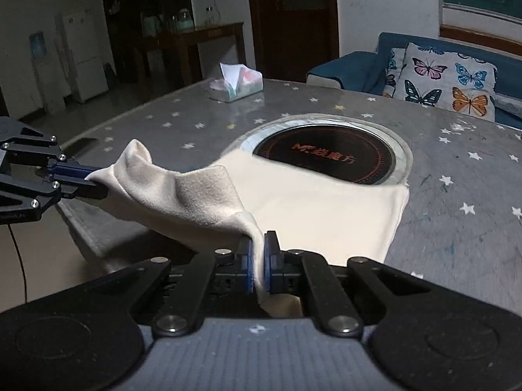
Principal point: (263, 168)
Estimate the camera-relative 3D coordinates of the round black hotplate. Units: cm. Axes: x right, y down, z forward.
11.2, -1.7, 46.9
